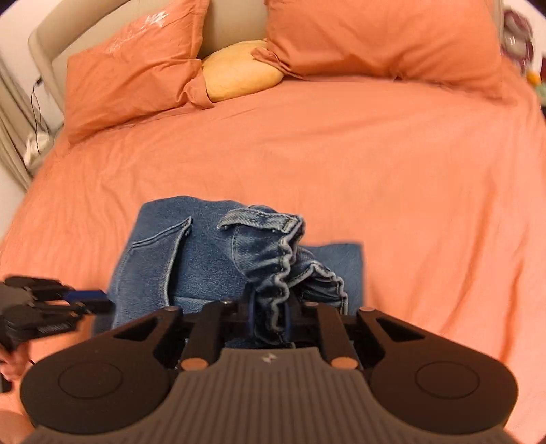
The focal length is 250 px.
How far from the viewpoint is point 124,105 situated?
0.53m

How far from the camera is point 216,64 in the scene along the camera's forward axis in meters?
0.52

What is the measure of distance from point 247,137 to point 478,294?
0.42 meters

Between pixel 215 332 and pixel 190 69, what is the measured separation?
2.115 ft

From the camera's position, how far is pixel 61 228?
0.45 m

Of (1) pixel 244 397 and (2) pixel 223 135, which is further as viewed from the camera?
(2) pixel 223 135

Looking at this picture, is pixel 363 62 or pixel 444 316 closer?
pixel 444 316

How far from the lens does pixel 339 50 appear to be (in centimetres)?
40.6

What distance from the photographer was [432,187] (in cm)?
29.1

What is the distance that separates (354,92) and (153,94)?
476 millimetres

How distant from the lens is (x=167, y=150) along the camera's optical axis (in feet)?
1.54

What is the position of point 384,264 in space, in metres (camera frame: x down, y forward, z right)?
(0.033, 0.261, 0.126)

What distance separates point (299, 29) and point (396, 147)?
1.142 ft

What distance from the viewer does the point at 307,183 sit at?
34.0cm

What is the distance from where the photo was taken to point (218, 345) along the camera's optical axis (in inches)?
2.64

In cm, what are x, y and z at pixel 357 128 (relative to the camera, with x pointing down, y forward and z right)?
(-17.7, 37.4, 14.2)

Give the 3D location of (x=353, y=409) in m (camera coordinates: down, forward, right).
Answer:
(0.036, 0.041, 0.017)

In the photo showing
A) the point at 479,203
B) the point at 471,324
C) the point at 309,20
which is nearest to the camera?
the point at 471,324

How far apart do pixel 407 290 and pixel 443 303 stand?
47 millimetres

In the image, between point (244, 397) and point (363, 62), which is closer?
point (244, 397)

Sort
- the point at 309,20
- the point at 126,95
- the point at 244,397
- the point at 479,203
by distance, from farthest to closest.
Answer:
1. the point at 126,95
2. the point at 309,20
3. the point at 479,203
4. the point at 244,397

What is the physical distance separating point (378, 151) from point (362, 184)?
7.3 centimetres

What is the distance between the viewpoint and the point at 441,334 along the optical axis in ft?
0.68
